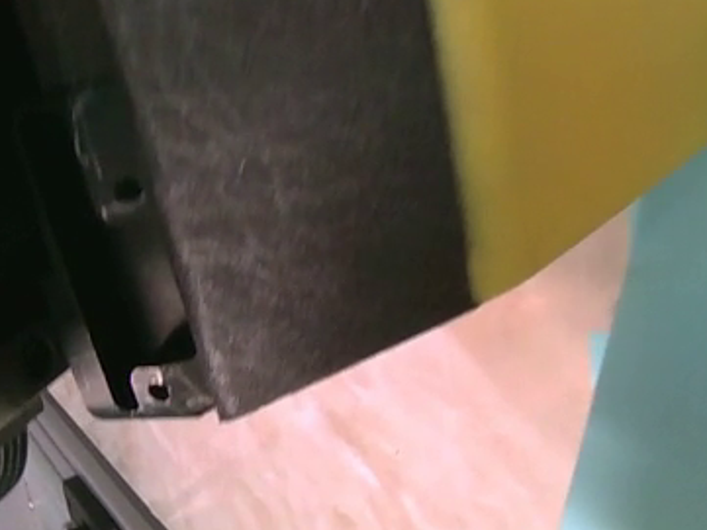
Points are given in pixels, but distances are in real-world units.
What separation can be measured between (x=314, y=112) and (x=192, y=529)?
0.296 meters

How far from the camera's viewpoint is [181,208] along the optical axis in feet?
0.207

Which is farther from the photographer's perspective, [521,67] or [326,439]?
[326,439]

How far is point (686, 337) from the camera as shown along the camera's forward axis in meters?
0.106

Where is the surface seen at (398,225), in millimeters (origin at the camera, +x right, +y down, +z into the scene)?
(4, -3, 67)

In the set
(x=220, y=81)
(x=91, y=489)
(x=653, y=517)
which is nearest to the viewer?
(x=220, y=81)

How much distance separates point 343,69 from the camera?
62 millimetres

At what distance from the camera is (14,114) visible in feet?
0.256

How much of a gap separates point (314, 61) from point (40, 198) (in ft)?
0.116

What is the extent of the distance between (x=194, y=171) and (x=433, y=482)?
0.121 meters

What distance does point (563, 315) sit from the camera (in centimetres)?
12.4

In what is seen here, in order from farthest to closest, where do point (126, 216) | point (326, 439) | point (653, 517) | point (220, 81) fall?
point (326, 439)
point (653, 517)
point (126, 216)
point (220, 81)

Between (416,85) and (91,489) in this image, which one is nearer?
(416,85)

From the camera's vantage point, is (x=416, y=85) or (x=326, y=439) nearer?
(x=416, y=85)

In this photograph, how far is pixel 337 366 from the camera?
7.1cm

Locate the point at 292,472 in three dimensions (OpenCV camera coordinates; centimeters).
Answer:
(-1.8, 6.1, 22.5)

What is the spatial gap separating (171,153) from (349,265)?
0.057 feet

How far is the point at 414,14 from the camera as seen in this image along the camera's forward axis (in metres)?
0.062

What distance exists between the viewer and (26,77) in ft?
0.259

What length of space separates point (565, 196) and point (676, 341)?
4.5cm

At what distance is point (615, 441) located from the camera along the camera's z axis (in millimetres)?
121

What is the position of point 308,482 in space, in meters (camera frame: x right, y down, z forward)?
(-0.013, 0.062, 0.218)
